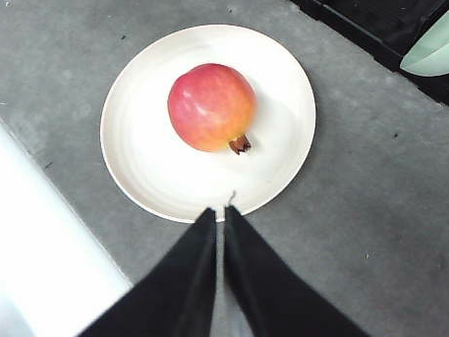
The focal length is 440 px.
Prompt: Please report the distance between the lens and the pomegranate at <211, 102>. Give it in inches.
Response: 14.6 inches

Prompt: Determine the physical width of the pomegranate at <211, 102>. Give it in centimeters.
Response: 7.6 centimeters

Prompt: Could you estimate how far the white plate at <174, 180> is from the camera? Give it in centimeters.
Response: 40.9 centimeters

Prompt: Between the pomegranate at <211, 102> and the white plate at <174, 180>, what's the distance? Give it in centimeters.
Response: 8.7 centimeters

